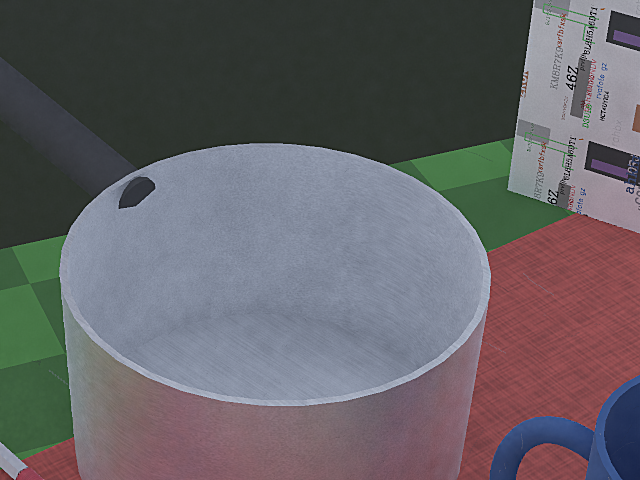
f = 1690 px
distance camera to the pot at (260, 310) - 78.5 cm
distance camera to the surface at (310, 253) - 76.5 cm
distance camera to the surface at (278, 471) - 62.1 cm
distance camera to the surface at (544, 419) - 60.6 cm
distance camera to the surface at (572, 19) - 81.3 cm
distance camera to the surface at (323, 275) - 77.0 cm
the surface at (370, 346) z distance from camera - 77.1 cm
